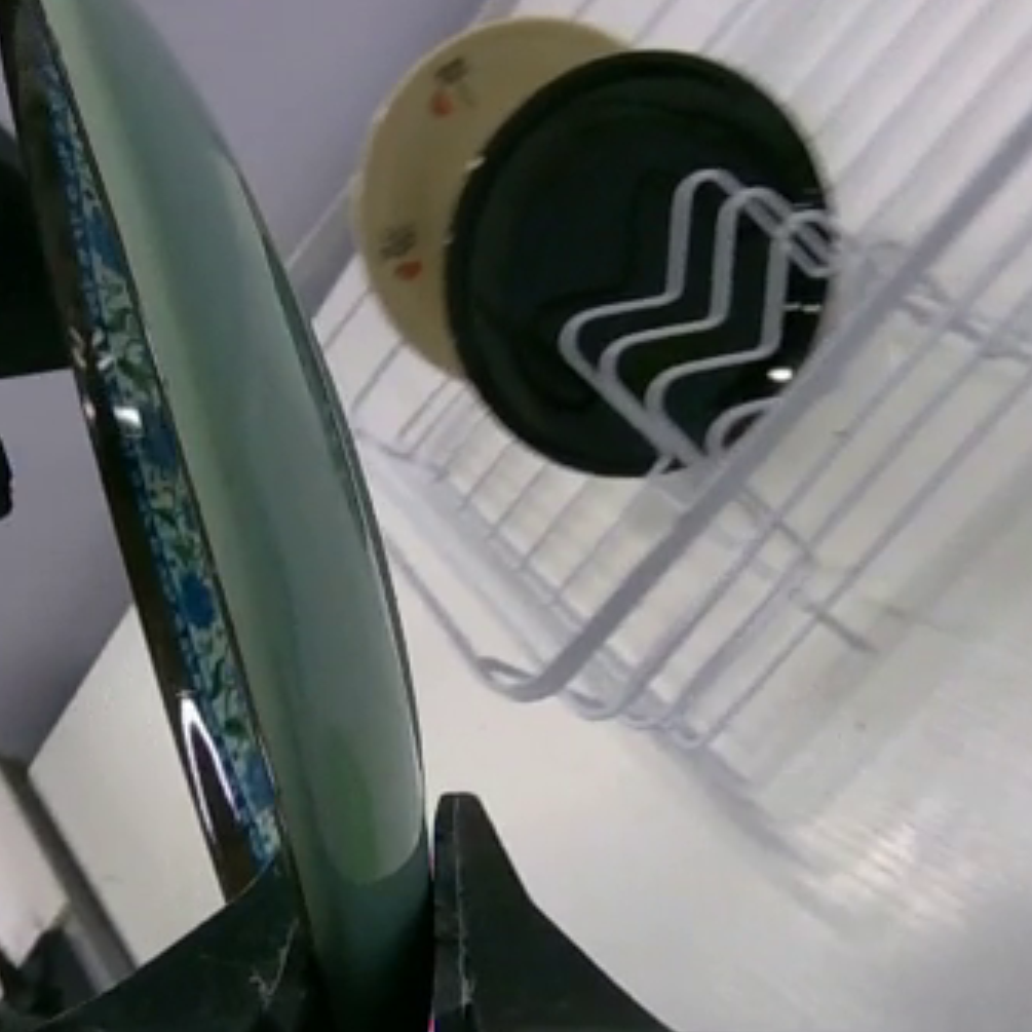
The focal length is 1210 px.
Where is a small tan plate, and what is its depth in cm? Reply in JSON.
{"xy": [438, 152], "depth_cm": 49.3}
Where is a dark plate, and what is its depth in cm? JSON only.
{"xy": [623, 244], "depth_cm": 41.5}
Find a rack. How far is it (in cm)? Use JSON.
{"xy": [885, 398], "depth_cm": 42.9}
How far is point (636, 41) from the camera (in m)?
0.634
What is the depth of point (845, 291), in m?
0.463
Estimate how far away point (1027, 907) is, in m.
0.330
